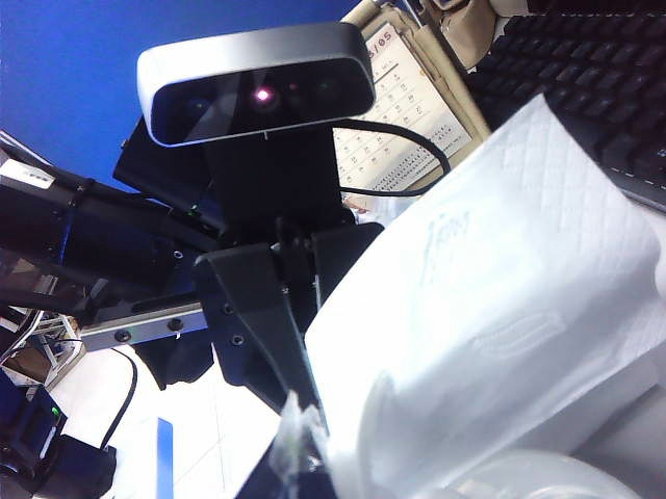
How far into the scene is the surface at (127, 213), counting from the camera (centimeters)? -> About 25.2 centimeters
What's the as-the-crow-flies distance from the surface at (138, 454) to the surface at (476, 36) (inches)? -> About 21.7 inches
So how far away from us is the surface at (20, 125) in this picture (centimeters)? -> About 54.7 centimeters
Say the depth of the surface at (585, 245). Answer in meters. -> About 0.105 meters
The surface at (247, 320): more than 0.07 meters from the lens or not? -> Yes
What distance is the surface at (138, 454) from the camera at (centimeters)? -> About 49.2 centimeters
